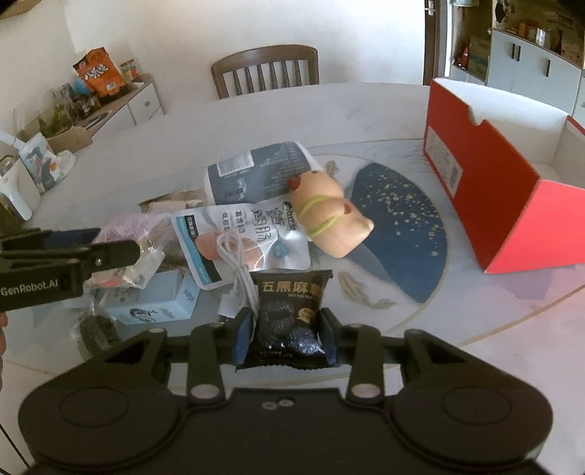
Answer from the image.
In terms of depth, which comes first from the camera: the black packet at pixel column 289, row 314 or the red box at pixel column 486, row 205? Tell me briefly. Should be the black packet.
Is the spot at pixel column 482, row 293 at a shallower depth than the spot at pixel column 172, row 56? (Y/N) Y.
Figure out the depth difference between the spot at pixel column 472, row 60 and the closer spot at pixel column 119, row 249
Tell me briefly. Looks like 58.9 in.
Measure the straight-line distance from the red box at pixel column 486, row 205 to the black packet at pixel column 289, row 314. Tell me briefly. My estimate is 7.6 in.
